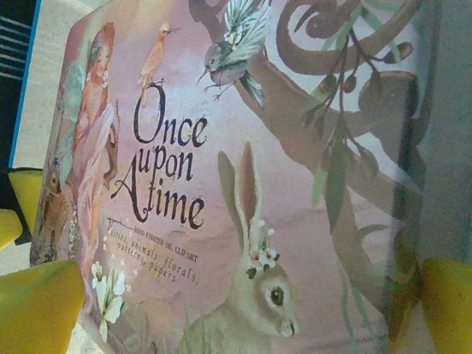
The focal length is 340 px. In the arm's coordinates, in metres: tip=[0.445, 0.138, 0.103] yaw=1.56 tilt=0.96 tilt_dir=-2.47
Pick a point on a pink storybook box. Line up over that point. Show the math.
Pink storybook box: at (262, 150)
Where the gripper would land: (248, 276)
Gap right in the picture ≈ 0.007 m
Gap up in the picture ≈ 0.034 m
Picture right, in the arm's axes = (cos(yaw), sin(yaw)) = (cos(1.56), sin(1.56)) = (0.011, 1.000)
Picture up, in the arm's axes = (-sin(yaw), cos(yaw)) = (-1.000, 0.011)
Move = gap right · picture right + gap up · picture up = 0.007 · (0.011, 1.000) + 0.034 · (-1.000, 0.011) = (-0.034, 0.007) m
New position = tip + move = (0.445, 0.138) + (-0.034, 0.007) = (0.411, 0.145) m
Length of the move = √((-0.034)² + 0.007²) = 0.035 m
Lined up before moving (within 0.02 m)? 0.035 ≥ 0.02, so no
